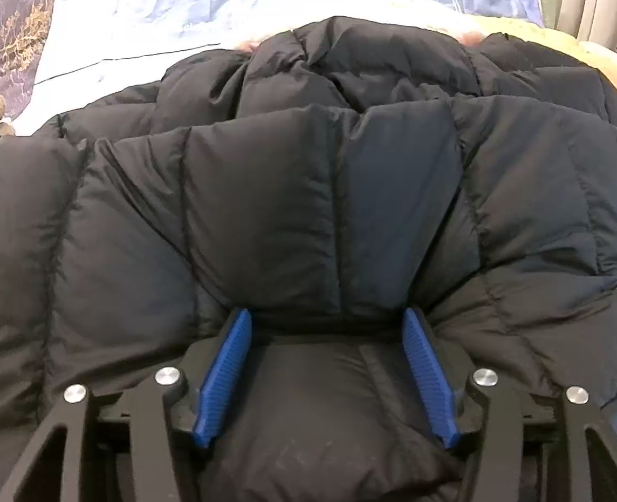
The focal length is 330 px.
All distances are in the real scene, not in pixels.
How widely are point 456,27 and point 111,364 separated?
279 millimetres

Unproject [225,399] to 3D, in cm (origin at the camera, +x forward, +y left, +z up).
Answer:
(8.0, 2.3, -4.0)

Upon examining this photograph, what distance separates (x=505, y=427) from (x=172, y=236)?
11.0cm

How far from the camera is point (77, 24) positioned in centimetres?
54.8

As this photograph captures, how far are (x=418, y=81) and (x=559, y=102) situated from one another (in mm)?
107

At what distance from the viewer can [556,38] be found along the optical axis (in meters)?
0.270

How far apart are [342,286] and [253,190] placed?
4.1cm

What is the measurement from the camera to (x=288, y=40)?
127mm

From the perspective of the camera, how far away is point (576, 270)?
9.4cm

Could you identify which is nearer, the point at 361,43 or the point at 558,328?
the point at 558,328

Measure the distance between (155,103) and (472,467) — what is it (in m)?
0.174

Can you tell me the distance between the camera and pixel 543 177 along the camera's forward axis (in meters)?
0.097

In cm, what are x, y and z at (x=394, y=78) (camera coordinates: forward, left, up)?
(12.5, -3.7, 7.4)

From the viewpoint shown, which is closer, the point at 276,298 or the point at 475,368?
the point at 475,368

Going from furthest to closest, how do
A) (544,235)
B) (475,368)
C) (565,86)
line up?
(565,86) > (544,235) > (475,368)

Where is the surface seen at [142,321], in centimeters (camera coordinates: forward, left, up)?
(9.6, 5.4, -2.3)

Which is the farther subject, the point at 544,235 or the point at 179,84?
the point at 179,84

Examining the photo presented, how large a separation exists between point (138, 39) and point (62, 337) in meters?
0.804

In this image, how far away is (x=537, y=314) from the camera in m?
0.089

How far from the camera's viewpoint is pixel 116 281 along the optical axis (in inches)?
3.82

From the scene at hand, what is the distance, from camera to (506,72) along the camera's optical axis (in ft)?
0.471

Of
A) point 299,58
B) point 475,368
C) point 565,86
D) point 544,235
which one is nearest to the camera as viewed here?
point 475,368

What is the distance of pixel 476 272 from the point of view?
0.105 metres
